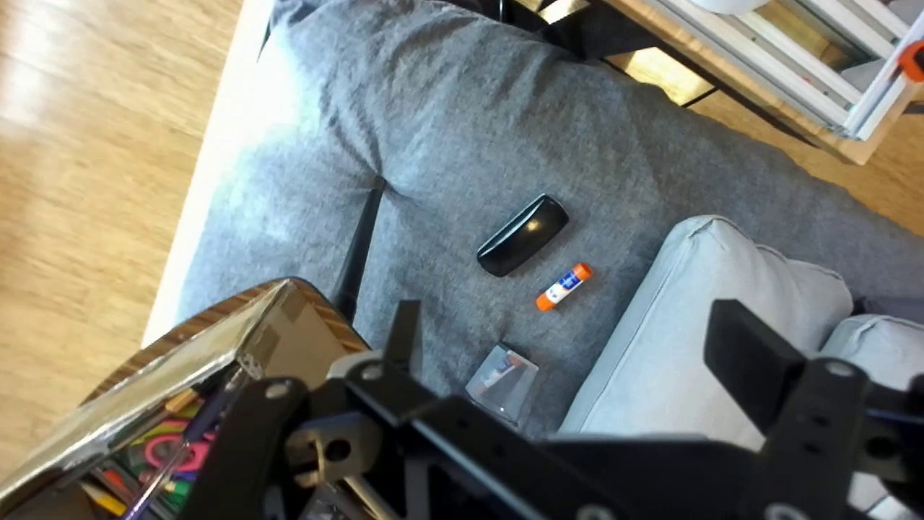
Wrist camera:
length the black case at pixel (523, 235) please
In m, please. 0.155
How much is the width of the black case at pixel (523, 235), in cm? 6.4
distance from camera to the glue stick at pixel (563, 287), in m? 0.850
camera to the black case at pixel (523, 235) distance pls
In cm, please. 81.7
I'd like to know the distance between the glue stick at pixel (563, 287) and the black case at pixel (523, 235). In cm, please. 11.1
